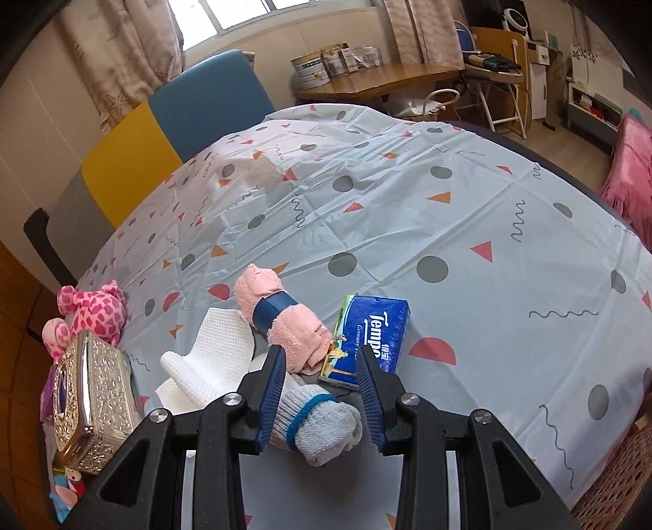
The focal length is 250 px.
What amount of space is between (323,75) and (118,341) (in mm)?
1163

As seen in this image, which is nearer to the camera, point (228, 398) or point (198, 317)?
point (228, 398)

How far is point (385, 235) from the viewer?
26.4 cm

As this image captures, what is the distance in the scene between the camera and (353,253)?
265mm

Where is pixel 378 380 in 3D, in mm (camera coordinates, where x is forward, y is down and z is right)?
(89, 36, 22)

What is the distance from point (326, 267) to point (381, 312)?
9.9cm

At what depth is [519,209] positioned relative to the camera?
0.711ft

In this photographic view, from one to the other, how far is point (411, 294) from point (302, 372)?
0.383 ft

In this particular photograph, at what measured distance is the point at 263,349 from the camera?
237mm

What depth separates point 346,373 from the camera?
6.65 inches

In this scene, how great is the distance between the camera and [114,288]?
34.8cm

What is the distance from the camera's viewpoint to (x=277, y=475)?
15.9 cm

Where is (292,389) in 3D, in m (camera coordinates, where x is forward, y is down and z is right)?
(0.161, 0.072, -0.019)

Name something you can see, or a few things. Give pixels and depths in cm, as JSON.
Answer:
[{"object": "tablecloth", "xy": [407, 228], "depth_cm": 25.9}, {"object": "grey-white rolled sock", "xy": [321, 424], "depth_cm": 13.8}, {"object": "blue tissue pack", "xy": [371, 332], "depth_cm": 18.0}, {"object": "pink rolled towel", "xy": [285, 322], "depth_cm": 19.5}, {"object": "white cloth", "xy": [216, 358], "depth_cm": 24.8}]

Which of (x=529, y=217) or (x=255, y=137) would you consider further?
(x=255, y=137)

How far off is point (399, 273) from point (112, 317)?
16.98 inches

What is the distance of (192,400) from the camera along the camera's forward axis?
0.665 feet

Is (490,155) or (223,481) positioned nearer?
(223,481)
